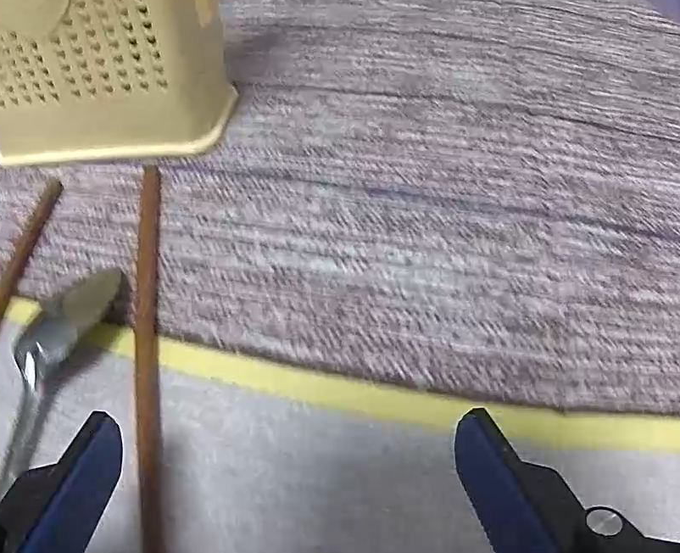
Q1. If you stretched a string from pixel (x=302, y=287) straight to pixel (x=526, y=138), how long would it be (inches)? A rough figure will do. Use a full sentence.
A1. The estimated distance from pixel (x=526, y=138) to pixel (x=302, y=287) is 5in.

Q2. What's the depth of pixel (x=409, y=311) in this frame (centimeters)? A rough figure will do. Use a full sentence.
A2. From the viewpoint of this photo, pixel (x=409, y=311) is 17cm away.

